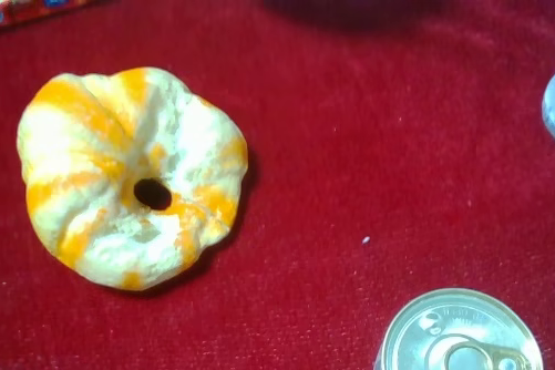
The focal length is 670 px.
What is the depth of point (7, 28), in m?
0.372
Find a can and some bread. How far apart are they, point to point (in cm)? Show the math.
Can: pixel (459, 368), depth ≈ 27.6 cm
Bread: pixel (133, 176), depth ≈ 31.1 cm
Gap in the image plane ≈ 16.3 cm
Depth gap = 31.1 - 27.6 = 3.5 cm
Distance = √(gap in the image plane² + depth gap²) = √(16.3² + 3.5²) = 16.7 cm
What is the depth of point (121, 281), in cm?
30.2
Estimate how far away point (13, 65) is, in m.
0.364
